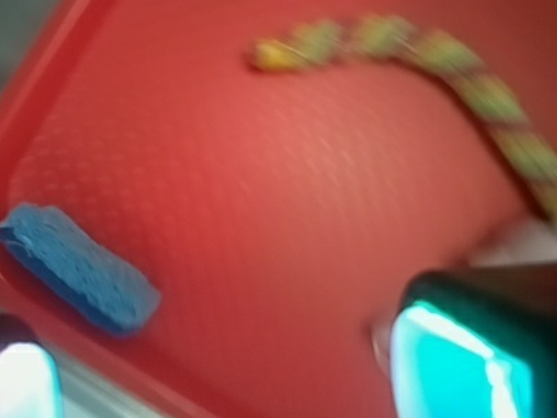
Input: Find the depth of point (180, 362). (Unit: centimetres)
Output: About 20.5 cm
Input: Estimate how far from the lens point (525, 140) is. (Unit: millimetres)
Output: About 215 mm
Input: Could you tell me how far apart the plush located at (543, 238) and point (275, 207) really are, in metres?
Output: About 0.115 m
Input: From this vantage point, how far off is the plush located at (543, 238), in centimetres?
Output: About 20.6 cm
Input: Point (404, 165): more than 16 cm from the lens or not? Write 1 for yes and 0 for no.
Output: 1
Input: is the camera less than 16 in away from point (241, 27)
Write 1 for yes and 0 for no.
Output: 1
